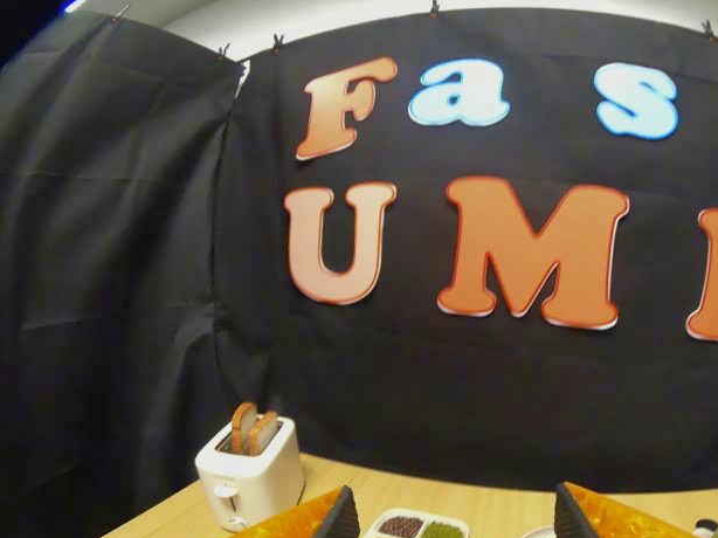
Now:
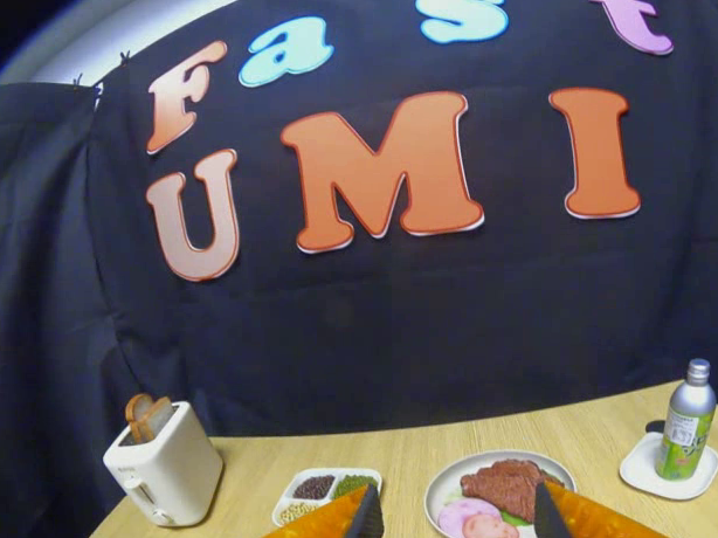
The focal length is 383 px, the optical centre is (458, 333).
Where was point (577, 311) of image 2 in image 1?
[667, 414]
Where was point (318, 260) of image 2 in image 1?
[453, 319]
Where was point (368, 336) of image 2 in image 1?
[478, 397]
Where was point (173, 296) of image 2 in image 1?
[285, 305]
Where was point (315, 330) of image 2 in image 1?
[428, 380]
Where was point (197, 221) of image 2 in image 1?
[335, 243]
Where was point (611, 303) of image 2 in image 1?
[696, 412]
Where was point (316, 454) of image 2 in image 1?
[401, 494]
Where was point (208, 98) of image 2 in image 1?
[372, 121]
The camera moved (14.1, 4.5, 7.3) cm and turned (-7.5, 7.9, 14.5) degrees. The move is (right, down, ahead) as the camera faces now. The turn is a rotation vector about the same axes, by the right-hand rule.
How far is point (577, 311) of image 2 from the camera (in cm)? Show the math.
Match in image 1: (667, 414)
Lens distortion: too large to triangulate
Estimated depth ≈ 74.4 cm
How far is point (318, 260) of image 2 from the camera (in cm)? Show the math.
Match in image 1: (453, 319)
Lens distortion: too large to triangulate
Estimated depth ≈ 73.9 cm
